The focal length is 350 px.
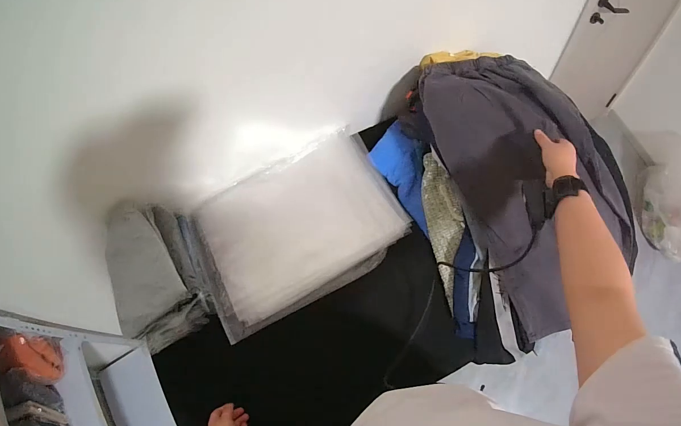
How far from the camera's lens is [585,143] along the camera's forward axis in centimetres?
51.3

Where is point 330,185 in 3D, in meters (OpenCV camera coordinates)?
(-0.024, -0.063, 0.805)

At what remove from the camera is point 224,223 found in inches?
31.48

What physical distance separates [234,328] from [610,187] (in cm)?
82.0

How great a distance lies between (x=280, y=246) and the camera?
75.3 centimetres

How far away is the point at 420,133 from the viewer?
795 millimetres

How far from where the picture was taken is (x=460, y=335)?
0.649 meters

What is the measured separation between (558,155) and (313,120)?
0.554m

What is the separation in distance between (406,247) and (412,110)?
1.092ft

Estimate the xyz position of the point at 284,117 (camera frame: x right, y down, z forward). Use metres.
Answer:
(-0.135, -0.225, 0.799)

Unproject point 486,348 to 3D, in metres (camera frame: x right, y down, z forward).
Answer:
(0.300, 0.278, 0.640)

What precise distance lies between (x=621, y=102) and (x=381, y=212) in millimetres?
1930

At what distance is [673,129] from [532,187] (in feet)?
5.706

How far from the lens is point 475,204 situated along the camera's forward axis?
616mm

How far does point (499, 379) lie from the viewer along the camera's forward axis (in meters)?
1.242

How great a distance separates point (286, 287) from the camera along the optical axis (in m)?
0.711

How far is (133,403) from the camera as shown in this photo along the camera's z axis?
109.4 cm

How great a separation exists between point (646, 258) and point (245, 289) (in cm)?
201.2
